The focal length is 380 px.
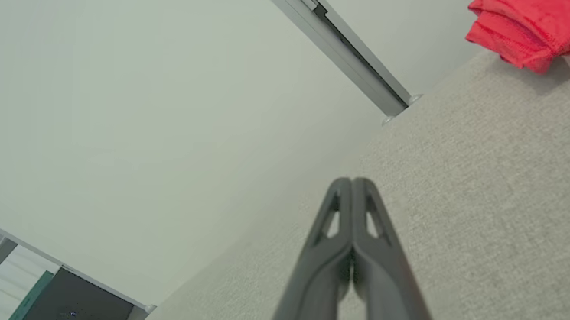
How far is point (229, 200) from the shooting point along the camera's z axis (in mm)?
948

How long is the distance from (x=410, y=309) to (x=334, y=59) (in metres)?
0.683

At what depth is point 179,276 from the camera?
3.793ft

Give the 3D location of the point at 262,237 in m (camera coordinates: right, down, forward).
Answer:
(-0.029, 0.102, 0.504)

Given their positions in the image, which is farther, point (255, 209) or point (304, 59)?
point (255, 209)

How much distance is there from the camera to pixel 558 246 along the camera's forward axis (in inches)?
6.55

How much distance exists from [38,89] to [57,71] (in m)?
0.070

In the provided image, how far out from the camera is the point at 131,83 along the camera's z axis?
813 mm

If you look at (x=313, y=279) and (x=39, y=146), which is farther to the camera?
(x=39, y=146)

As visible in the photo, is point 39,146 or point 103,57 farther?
point 39,146

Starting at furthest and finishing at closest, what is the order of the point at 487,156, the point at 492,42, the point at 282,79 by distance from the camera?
the point at 282,79, the point at 492,42, the point at 487,156

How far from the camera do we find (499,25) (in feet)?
0.916

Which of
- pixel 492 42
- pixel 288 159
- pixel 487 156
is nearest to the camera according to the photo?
pixel 487 156

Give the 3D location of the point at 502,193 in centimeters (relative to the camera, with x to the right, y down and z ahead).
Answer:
(13.5, 2.1, 21.5)

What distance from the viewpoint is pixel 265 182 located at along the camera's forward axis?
2.934 ft

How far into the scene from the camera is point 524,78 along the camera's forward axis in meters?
0.274

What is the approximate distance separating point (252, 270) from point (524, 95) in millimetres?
338

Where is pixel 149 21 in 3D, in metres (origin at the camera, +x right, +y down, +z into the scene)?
(-0.239, -0.249, 0.733)

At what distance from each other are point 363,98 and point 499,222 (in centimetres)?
55.8

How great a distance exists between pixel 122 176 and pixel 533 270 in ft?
3.083

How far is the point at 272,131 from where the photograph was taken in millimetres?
816

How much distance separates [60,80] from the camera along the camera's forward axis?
33.08 inches

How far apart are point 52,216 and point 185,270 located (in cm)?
36.5
